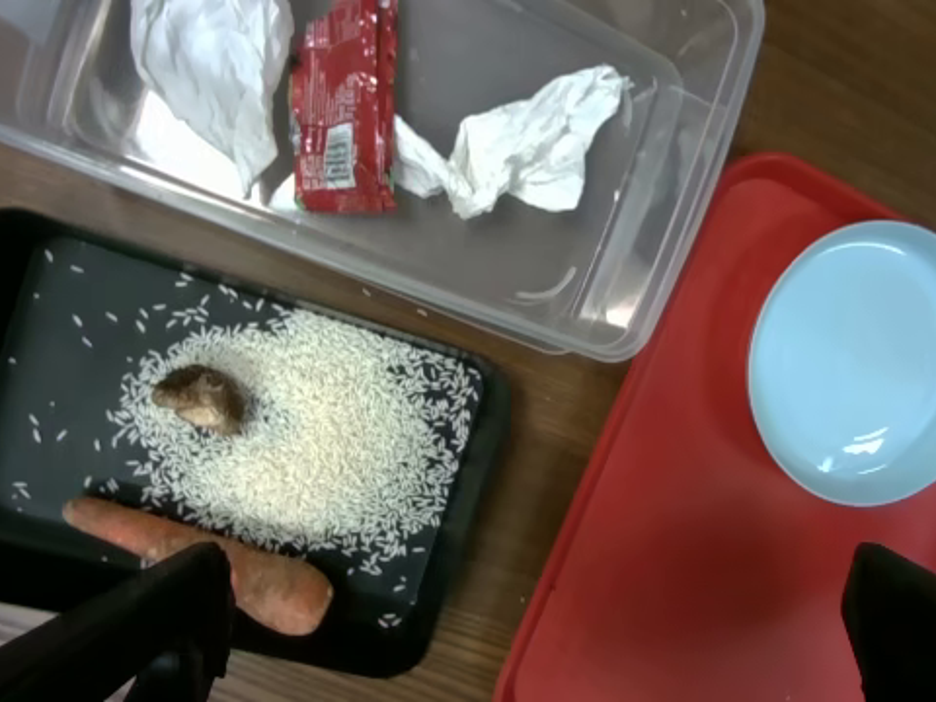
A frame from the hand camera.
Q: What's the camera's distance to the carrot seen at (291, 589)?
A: Relative to the camera, the carrot seen at (291, 589) sits at a depth of 33.3 centimeters.
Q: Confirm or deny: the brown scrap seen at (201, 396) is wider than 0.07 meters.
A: no
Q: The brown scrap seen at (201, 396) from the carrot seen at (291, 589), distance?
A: The straight-line distance between the brown scrap seen at (201, 396) and the carrot seen at (291, 589) is 11.2 centimeters.
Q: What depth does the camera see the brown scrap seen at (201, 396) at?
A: The distance between the lens and the brown scrap seen at (201, 396) is 31.9 centimeters.
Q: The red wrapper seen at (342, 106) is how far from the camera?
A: The red wrapper seen at (342, 106) lies at roughly 32.6 centimeters from the camera.
